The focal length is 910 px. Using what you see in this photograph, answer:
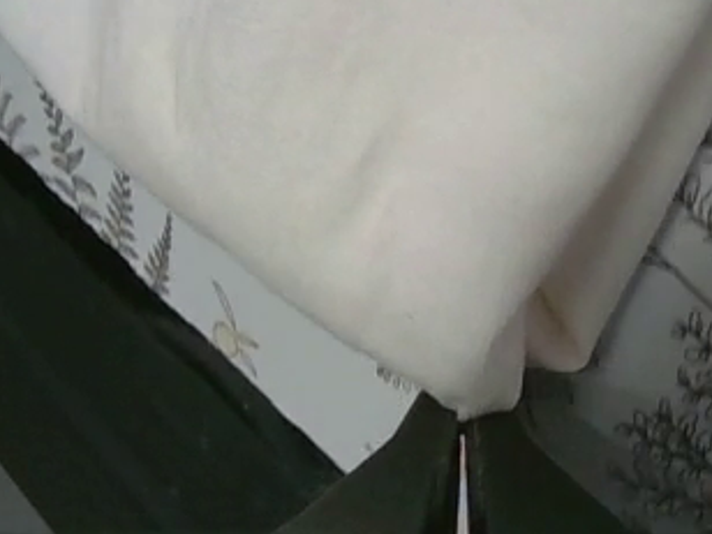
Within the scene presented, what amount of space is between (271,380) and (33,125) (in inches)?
4.05

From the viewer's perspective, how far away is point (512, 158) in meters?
0.105

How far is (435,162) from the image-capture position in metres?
0.113

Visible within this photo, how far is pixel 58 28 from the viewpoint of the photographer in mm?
166

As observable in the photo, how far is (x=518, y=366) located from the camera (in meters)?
0.118

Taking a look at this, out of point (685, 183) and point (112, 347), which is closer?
point (685, 183)

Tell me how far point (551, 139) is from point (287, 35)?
0.043 m

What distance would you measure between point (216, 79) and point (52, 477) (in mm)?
216

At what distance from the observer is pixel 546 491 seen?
0.295ft

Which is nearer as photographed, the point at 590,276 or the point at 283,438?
the point at 590,276

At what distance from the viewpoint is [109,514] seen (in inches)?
11.23

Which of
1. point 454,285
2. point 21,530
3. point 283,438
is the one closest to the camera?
point 454,285

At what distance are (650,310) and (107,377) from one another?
0.576ft

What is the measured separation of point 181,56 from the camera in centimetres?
14.2

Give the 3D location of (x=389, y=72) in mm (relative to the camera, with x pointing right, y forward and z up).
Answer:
(4, 116, 25)

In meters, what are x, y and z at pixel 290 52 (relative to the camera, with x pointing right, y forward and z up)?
(-0.009, 0.126, 0.029)

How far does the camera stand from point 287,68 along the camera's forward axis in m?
0.127

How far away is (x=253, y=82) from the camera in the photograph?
13.1 centimetres

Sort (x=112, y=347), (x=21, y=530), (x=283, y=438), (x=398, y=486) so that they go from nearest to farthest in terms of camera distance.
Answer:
1. (x=398, y=486)
2. (x=283, y=438)
3. (x=112, y=347)
4. (x=21, y=530)

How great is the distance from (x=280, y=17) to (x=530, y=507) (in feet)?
0.244

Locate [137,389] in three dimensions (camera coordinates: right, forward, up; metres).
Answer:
(-0.056, 0.246, -0.032)

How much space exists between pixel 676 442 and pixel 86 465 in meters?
0.209

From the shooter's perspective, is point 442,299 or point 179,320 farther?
point 179,320
